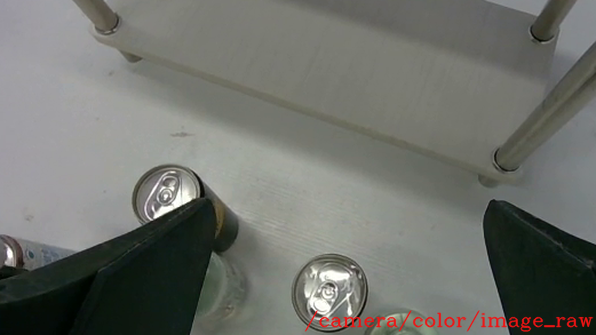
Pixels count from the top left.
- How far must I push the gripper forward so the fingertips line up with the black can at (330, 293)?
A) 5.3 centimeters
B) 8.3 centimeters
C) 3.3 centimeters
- A
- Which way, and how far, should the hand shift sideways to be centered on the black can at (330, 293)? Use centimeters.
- 1.3 centimeters to the left.
